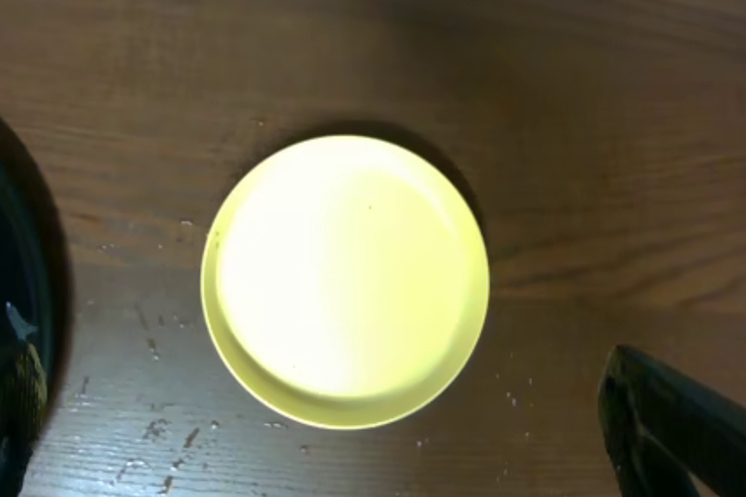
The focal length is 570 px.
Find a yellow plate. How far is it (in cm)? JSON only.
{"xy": [345, 278], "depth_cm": 38.3}
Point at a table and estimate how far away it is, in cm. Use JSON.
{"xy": [633, 51], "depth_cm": 42.6}
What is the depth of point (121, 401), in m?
0.37
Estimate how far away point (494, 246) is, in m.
0.40
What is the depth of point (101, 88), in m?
0.40
